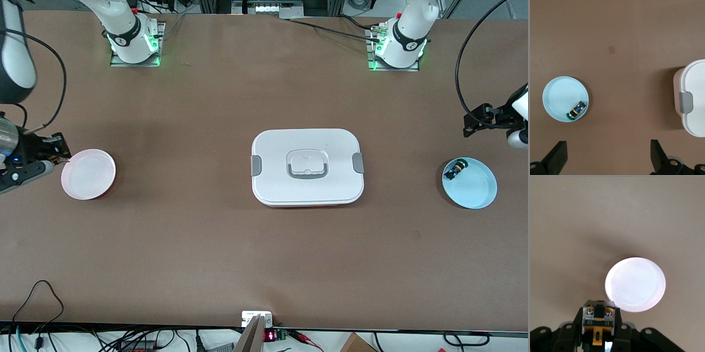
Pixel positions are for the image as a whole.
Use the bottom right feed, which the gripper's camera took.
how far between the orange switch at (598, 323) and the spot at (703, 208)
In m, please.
About 0.413 metres.
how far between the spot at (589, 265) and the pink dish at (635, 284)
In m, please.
About 0.158 metres.
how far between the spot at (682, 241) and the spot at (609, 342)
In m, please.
About 0.372 metres.
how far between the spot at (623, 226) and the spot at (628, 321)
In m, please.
About 0.324 metres.
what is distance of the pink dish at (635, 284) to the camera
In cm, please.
About 44.9 centimetres.
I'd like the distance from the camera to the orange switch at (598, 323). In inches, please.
About 4.9 inches.
